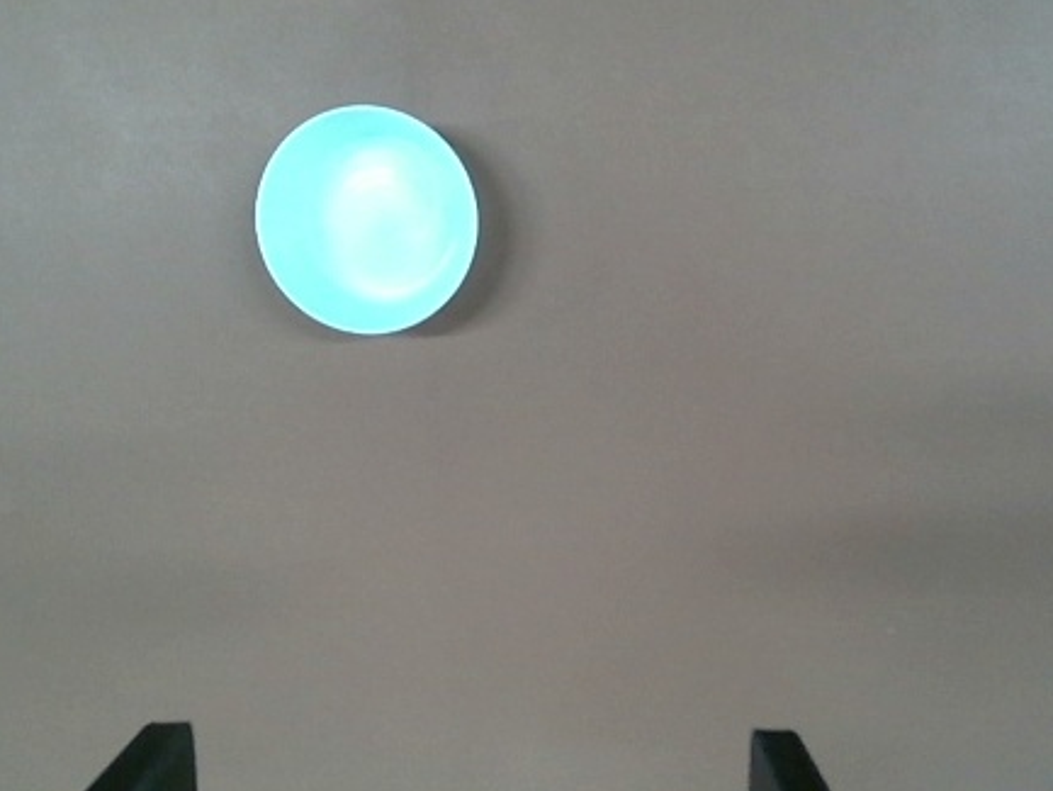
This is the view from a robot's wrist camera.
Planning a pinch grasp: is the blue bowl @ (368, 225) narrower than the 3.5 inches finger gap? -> no
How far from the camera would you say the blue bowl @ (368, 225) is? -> It's 53.4 centimeters away.
